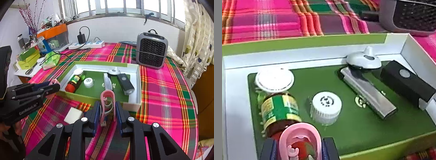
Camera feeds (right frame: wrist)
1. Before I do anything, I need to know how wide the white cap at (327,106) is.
I'd say 2.7 cm.
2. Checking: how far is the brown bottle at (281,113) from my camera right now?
17.9 cm.
